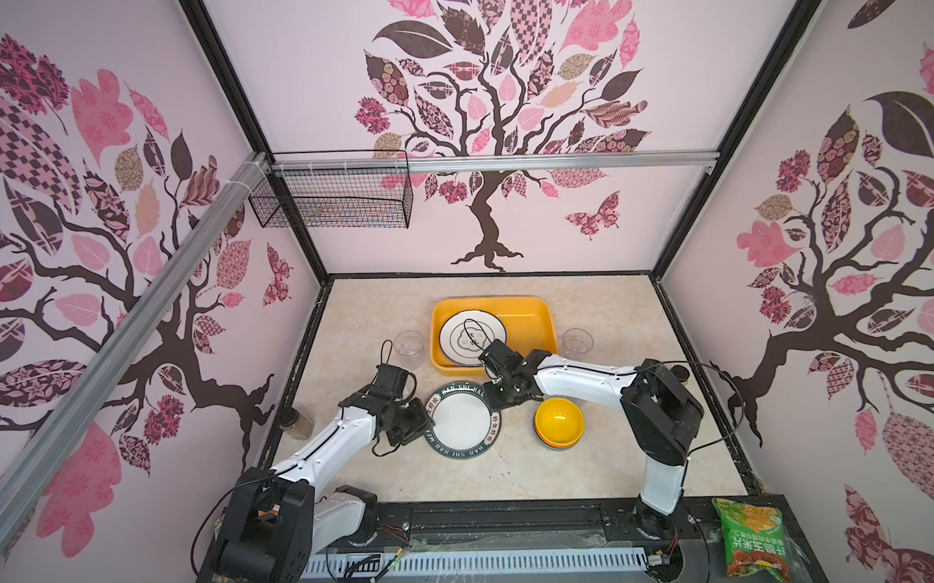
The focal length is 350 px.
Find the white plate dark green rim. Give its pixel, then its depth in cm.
(467, 427), 88.5 cm
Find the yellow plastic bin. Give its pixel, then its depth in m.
(529, 321), 1.098 m
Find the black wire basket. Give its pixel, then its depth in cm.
(362, 198), 81.3 cm
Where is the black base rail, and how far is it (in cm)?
(592, 525), 76.5 cm
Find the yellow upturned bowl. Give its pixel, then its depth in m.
(559, 423), 0.870 m
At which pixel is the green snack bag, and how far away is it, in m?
(755, 542), 0.699 m
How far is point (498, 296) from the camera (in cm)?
119.4
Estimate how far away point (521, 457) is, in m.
0.853
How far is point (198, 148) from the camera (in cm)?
69.3
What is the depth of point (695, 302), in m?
1.141
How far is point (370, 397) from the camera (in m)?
0.656
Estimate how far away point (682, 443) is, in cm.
48.4
